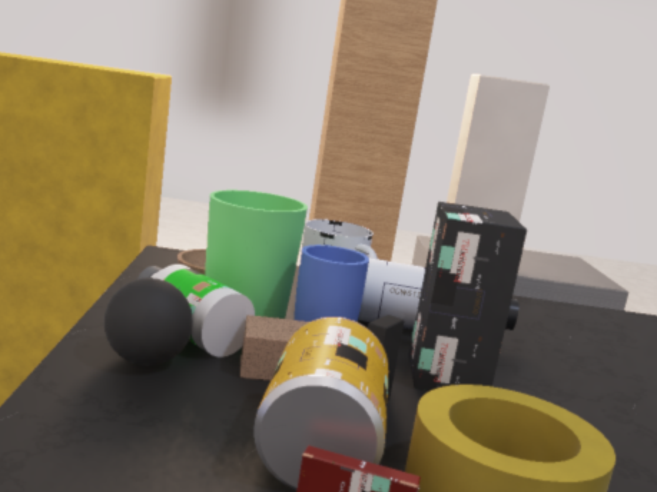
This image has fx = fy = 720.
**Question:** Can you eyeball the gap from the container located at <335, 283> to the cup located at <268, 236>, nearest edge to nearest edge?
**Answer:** Roughly 1 centimeter.

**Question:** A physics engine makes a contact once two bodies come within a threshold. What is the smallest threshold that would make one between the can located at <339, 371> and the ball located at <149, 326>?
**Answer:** Roughly 8 centimeters.

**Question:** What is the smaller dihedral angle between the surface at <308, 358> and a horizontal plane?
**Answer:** Roughly 23°.

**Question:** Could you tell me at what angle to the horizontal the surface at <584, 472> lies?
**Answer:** Roughly 1°.

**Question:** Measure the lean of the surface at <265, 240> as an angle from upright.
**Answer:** Roughly 3°.

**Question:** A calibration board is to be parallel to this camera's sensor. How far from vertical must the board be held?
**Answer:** Roughly 13°.

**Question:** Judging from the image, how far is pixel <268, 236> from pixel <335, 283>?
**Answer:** Roughly 7 centimeters.

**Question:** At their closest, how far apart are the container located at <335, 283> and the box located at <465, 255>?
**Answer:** Roughly 5 centimeters.

